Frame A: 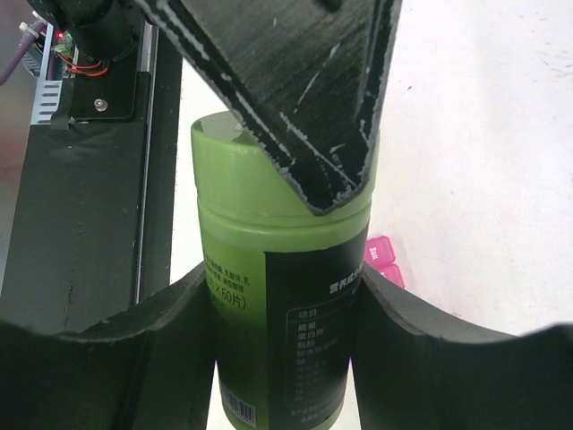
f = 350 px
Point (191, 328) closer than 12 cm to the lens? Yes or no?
yes
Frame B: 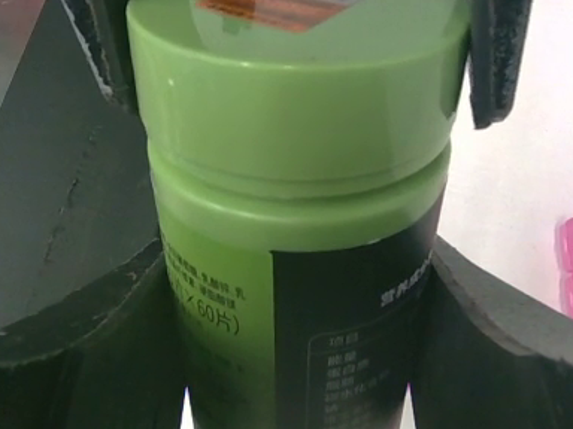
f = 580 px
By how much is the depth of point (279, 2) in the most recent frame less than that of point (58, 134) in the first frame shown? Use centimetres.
30.3 cm
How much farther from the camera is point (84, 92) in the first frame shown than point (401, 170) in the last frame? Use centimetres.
31.4 cm
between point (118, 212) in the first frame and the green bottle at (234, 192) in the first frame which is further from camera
point (118, 212) in the first frame
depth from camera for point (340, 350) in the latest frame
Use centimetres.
9.8 cm
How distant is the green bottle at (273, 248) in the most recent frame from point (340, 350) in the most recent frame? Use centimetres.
2.5 cm
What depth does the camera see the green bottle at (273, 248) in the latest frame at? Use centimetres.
8.4 cm
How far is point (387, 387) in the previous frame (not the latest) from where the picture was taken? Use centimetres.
8.7 cm
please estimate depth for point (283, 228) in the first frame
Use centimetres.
8.1 cm
